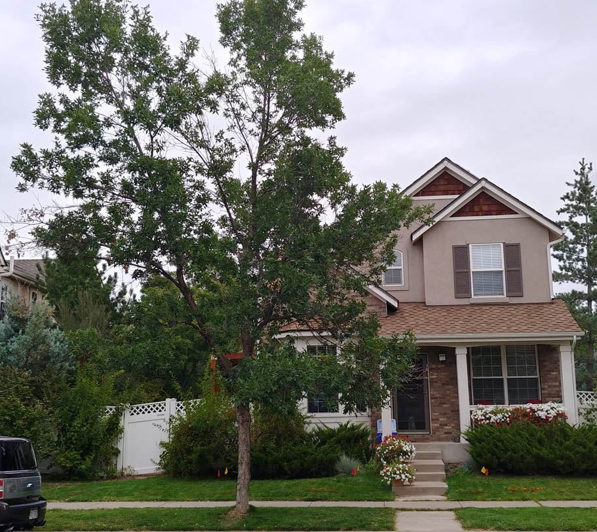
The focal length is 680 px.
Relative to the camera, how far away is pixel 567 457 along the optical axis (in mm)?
14485

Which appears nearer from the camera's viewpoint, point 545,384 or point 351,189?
point 351,189

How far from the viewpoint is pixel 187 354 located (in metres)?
21.3

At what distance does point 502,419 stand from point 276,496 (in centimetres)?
608

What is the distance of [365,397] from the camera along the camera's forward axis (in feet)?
37.1

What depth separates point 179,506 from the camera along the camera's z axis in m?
12.9

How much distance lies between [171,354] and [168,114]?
401cm

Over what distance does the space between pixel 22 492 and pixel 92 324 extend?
9.78 meters

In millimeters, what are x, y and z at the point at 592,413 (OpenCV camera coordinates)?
(7325, 3678, 16881)

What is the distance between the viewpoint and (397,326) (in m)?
17.7

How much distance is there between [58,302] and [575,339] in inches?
585

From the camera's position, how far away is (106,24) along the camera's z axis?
11.3 m

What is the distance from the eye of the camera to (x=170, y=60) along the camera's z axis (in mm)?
11957

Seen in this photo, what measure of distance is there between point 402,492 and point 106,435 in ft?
24.2

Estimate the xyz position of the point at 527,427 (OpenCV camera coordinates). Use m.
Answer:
(5.25, 3.70, 15.51)

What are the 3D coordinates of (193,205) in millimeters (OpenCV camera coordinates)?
(-1852, -1077, 11996)

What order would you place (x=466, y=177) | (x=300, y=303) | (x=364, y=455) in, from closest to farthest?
(x=300, y=303) < (x=364, y=455) < (x=466, y=177)

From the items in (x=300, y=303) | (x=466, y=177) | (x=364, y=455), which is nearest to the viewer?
(x=300, y=303)

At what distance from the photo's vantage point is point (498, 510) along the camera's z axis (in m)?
11.9

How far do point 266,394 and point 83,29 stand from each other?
275 inches

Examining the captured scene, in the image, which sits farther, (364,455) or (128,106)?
(364,455)

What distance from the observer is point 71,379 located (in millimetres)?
17353

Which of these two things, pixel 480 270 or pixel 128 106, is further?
pixel 480 270
